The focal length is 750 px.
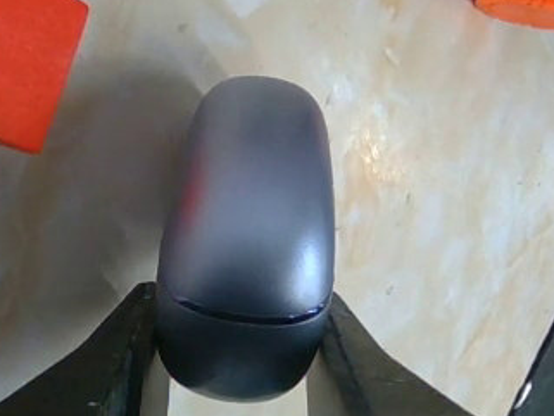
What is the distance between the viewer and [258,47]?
0.166 m

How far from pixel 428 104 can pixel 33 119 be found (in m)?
0.140

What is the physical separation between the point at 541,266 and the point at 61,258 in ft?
0.783

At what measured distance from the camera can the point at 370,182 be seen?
21.1cm

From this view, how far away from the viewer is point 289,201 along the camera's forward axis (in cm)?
10.8

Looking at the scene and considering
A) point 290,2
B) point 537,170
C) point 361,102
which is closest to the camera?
point 290,2

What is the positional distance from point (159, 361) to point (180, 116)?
0.183ft

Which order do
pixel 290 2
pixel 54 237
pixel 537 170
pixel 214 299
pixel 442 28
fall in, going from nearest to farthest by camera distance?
pixel 214 299 → pixel 54 237 → pixel 290 2 → pixel 442 28 → pixel 537 170

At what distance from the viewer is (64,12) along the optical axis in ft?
0.373

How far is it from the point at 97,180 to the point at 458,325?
17.3cm

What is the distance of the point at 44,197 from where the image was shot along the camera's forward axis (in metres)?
0.132

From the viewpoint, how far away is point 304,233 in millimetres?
107

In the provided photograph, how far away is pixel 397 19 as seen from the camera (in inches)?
8.01

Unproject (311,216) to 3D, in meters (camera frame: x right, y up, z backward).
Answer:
(0.005, -0.001, -0.109)

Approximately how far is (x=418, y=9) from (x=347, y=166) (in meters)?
0.050

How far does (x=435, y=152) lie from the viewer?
234mm

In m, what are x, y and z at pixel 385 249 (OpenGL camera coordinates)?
(0.032, -0.012, -0.225)

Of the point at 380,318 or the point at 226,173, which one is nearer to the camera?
the point at 226,173

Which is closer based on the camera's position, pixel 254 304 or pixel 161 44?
pixel 254 304

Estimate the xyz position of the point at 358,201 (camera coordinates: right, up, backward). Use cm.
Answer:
(2.2, 0.2, -20.8)

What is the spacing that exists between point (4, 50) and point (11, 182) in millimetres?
27

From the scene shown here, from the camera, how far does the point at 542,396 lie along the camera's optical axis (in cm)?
35.5

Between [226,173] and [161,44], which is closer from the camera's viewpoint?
[226,173]
